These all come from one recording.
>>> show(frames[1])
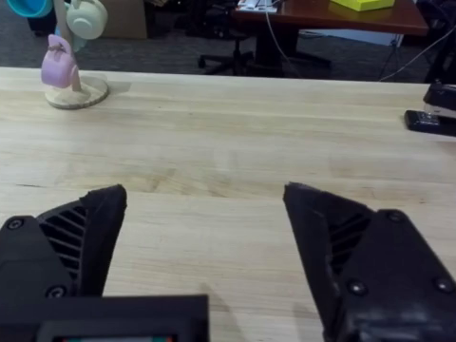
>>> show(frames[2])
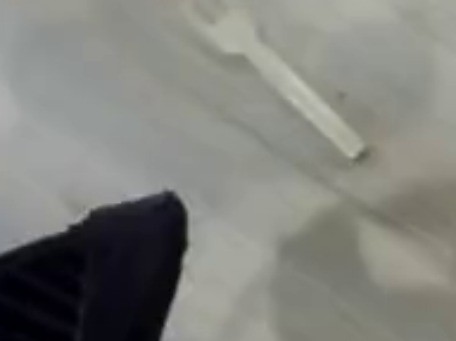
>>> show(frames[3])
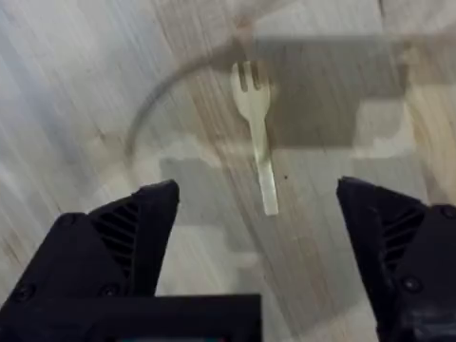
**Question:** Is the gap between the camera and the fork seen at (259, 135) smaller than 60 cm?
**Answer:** Yep

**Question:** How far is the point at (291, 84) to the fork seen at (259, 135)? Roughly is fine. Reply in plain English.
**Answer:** It comes to 4 cm.

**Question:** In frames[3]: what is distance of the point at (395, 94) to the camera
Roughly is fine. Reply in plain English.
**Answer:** The camera is 22 cm from the point at (395, 94).

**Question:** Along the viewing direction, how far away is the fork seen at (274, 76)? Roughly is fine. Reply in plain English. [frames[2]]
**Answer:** I'd estimate 42 cm.

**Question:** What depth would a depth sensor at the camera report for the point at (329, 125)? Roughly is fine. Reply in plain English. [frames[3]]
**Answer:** Somewhere near 24 cm.

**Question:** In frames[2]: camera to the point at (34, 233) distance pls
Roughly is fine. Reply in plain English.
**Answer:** Close to 44 cm.

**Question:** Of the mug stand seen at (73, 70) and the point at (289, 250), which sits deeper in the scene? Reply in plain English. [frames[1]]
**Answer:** The mug stand seen at (73, 70) is the more distant one.

